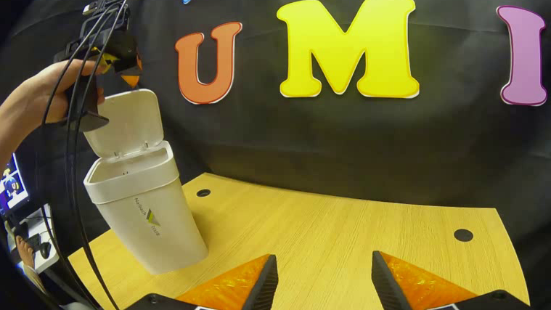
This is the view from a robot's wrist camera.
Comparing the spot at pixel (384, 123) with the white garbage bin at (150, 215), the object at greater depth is the spot at pixel (384, 123).
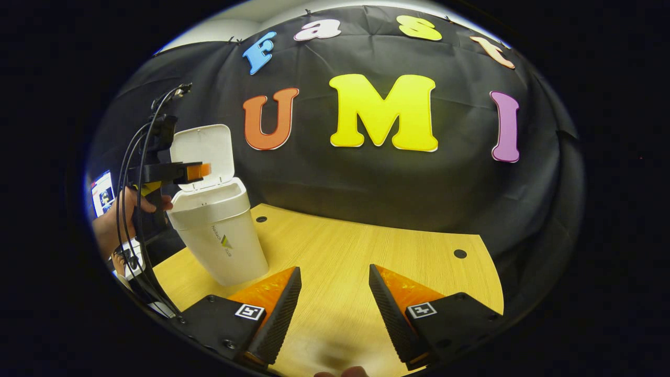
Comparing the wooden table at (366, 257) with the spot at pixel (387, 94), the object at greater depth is the wooden table at (366, 257).
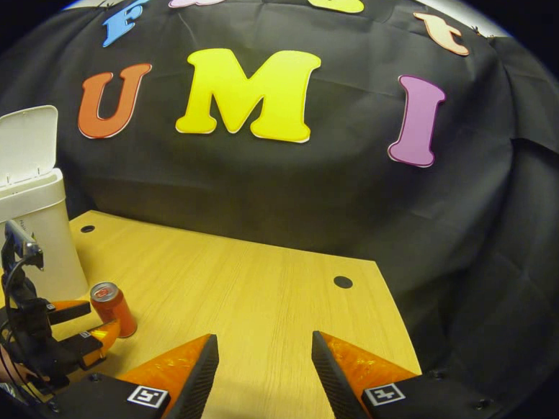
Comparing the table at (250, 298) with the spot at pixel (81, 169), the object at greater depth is the spot at pixel (81, 169).
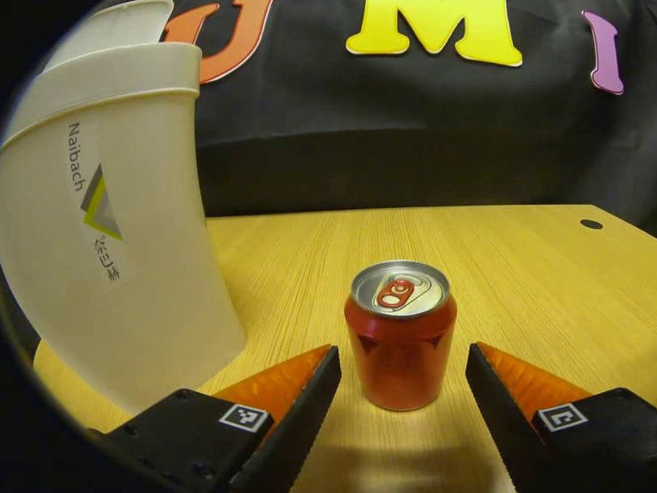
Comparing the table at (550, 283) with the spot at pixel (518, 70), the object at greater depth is the spot at pixel (518, 70).
